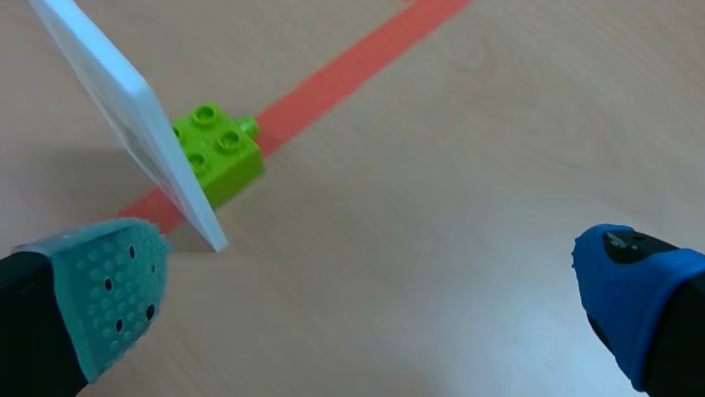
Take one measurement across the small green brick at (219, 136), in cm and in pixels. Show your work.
Actual span ~ 3.8 cm
Edge pixels: (203, 104), (244, 185)
Apparent span = sqrt((244 - 203)**2 + (185 - 104)**2) = 91 px
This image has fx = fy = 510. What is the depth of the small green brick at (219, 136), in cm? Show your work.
Depth = focal length * actual span / apparent span = 510 * 3.8 / 91 = 21.3 cm
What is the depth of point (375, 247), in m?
0.211
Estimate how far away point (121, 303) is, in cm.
9.7
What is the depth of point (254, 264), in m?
0.204
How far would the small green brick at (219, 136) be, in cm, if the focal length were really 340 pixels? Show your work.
Depth = focal length * actual span / apparent span = 340 * 3.8 / 91 = 14.2 cm
